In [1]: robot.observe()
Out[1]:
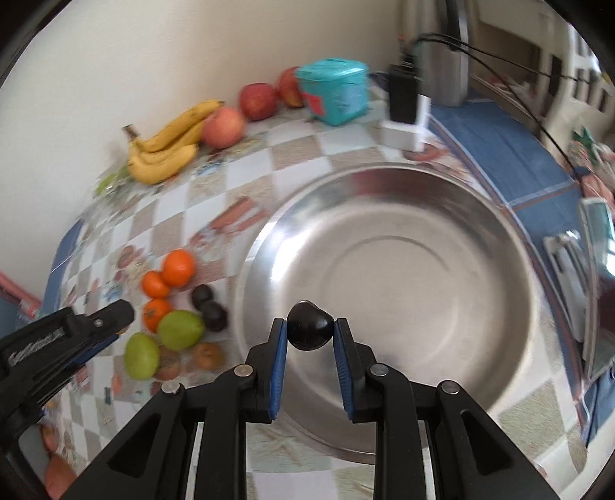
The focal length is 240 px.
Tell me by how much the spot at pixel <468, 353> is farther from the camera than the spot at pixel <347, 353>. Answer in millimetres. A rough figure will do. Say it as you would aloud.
Forty-six millimetres
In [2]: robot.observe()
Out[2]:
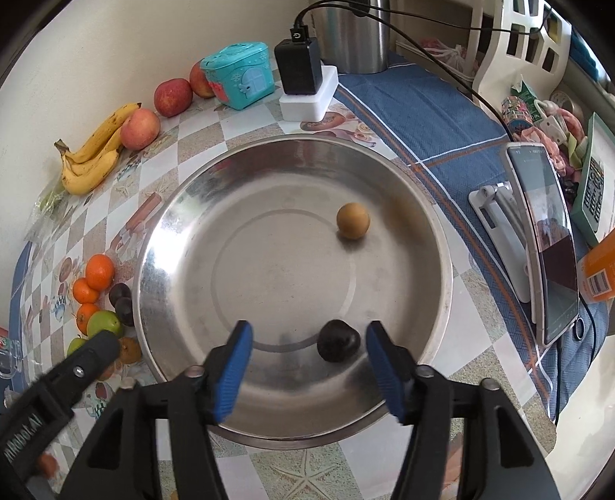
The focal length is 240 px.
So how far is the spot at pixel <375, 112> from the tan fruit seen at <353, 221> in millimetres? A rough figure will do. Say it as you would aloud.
One hundred seventy-one millimetres
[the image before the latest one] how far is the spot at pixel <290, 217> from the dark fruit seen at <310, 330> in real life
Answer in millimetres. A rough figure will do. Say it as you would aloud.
One hundred fourteen millimetres
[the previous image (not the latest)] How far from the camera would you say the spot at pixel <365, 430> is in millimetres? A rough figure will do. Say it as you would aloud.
One hundred nineteen millimetres
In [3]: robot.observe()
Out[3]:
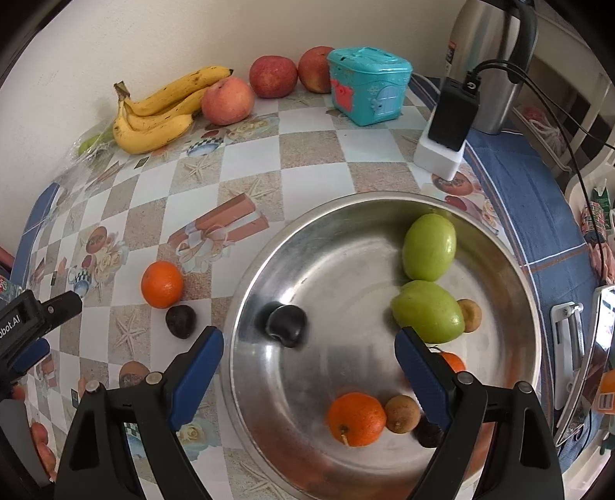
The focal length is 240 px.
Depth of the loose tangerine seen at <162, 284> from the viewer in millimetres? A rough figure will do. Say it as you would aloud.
One hundred fifty-nine millimetres
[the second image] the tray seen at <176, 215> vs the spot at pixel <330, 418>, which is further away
The tray seen at <176, 215>
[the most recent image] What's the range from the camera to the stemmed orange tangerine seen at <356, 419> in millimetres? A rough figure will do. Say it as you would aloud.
One hundred six millimetres
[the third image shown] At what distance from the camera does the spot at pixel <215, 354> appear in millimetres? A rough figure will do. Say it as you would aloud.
Ninety-eight millimetres
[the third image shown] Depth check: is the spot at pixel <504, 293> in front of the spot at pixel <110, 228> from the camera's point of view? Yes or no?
Yes
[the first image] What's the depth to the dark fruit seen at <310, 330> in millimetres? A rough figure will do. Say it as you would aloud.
One hundred sixteen millimetres
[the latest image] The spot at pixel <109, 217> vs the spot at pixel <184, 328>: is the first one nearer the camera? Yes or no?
No
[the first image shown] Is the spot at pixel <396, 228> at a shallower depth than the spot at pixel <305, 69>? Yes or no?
Yes
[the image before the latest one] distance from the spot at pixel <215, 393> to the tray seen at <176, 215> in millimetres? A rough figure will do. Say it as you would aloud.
One hundred sixty-eight millimetres
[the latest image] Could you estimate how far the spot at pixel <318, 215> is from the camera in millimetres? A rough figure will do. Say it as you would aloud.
One hundred sixty-four millimetres
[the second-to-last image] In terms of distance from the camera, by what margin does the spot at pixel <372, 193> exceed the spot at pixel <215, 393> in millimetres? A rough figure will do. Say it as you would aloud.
One hundred fourteen millimetres
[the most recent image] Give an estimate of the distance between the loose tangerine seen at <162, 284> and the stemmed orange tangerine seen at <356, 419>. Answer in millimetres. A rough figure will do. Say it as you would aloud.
One hundred sixty-five millimetres
